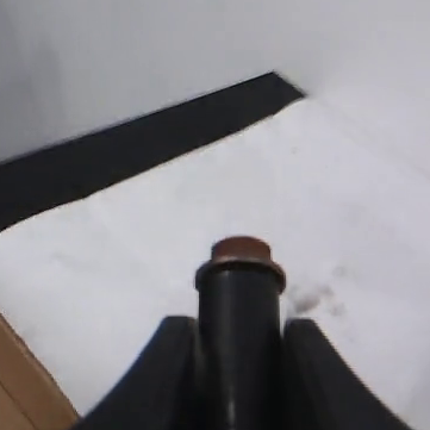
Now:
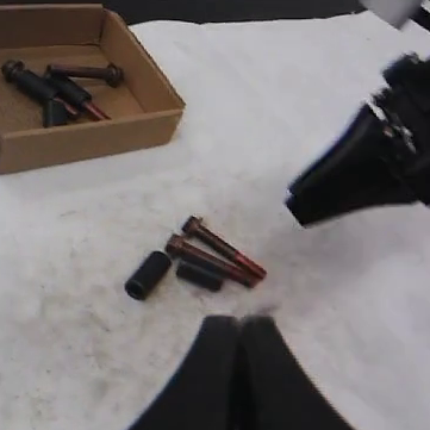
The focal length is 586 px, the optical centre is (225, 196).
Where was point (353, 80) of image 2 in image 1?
[289, 225]
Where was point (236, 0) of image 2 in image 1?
[125, 139]
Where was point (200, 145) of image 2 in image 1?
out of view
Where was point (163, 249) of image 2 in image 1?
out of view
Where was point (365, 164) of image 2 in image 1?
out of view
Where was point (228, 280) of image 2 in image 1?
out of view
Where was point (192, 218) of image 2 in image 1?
out of view
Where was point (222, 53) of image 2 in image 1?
[121, 241]
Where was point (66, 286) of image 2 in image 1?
out of view
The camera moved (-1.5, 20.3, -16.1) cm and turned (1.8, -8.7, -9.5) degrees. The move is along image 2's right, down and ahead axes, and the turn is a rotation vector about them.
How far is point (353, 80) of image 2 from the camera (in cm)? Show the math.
In image 1: (289, 225)
Lens distortion: small
Without the rotation = (289, 225) rotated by (-1.8, 8.7, 9.5) degrees = (374, 263)
Disparity in y = 263 - 80 = 183 px
Pixels from centre = 263 - 196 = 67 px
Depth = (focal length · move down - pixels from centre · move ahead) / disparity = (586 · 20.3 - 67 · (-16.1)) / 183 = (11895.8 - (-1078.7)) / 183 = 12974.5 / 183 = 70.9 cm
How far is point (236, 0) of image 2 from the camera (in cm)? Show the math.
In image 1: (125, 139)
Lens distortion: small
Without the rotation = (125, 139) rotated by (-1.8, 8.7, 9.5) degrees = (224, 150)
Disparity in y = 150 - 0 = 150 px
Pixels from centre = 150 - 196 = -46 px
Depth = (focal length · move down - pixels from centre · move ahead) / disparity = (586 · 20.3 - (-46) · (-16.1)) / 150 = (11895.8 - 740.6) / 150 = 11155.2 / 150 = 74.4 cm
